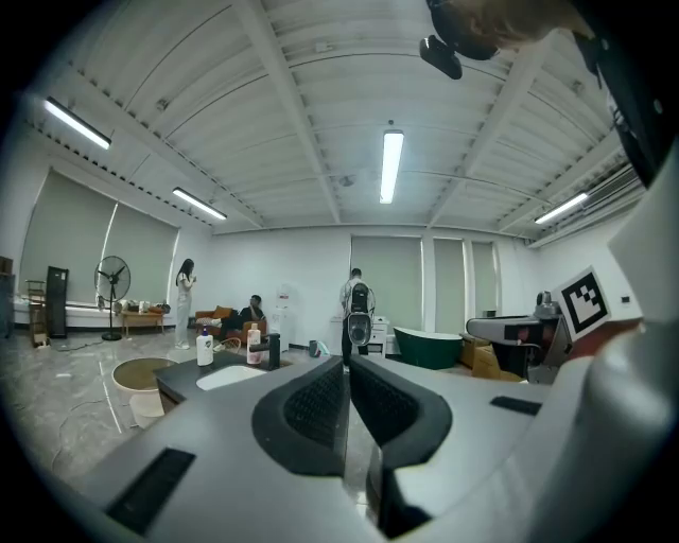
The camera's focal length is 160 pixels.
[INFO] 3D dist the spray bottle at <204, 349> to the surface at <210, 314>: 358 cm.
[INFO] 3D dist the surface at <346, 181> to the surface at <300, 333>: 285 cm.
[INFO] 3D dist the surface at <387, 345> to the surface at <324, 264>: 201 cm.
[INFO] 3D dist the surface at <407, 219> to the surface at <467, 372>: 293 cm.
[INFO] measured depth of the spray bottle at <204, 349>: 56 cm.
